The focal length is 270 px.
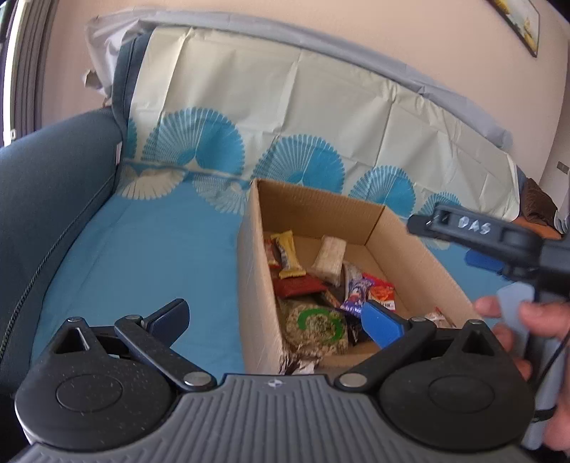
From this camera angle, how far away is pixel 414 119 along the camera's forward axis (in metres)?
0.73

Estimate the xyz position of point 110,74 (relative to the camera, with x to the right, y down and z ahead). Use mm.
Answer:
(-442, -436, 499)

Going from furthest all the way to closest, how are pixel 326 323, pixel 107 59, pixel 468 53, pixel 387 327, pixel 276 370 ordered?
pixel 468 53, pixel 107 59, pixel 326 323, pixel 276 370, pixel 387 327

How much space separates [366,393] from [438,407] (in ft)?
0.06

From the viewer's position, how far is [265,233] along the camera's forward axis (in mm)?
507

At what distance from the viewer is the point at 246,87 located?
603 mm

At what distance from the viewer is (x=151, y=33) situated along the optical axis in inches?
19.01

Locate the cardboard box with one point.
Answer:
(255,281)

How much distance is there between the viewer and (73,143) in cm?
35.7

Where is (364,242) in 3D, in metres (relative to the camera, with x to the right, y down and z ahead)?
(0.192, 0.009, 0.561)

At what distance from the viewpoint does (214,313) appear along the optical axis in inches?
13.76

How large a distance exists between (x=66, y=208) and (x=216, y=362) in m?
0.34

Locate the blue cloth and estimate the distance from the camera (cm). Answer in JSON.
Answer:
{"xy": [150, 249], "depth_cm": 41.2}

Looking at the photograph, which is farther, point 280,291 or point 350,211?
point 350,211

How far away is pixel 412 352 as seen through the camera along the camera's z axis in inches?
2.76

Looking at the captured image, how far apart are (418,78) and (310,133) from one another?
0.52 meters

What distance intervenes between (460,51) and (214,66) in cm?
104.6

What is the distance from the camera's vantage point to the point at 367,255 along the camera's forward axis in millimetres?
533

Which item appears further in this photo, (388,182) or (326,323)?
(388,182)
